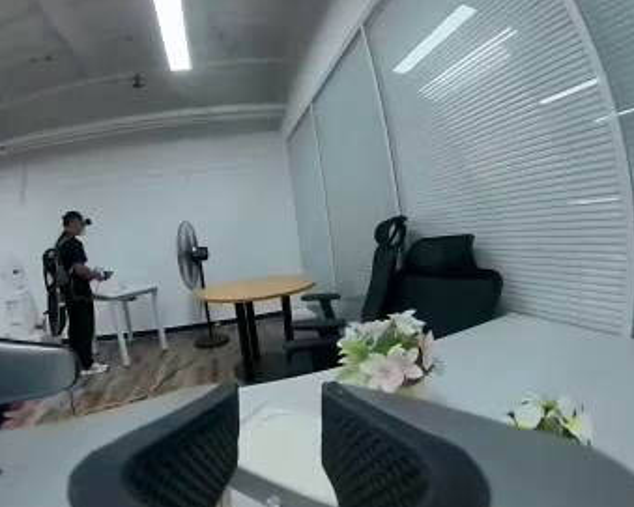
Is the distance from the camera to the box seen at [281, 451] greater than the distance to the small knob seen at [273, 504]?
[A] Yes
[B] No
A
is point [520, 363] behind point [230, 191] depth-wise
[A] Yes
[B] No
B
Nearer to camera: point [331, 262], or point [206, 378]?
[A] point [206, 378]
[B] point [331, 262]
A
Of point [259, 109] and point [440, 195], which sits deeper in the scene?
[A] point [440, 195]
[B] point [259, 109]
B
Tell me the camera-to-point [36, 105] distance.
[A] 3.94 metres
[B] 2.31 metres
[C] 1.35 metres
B
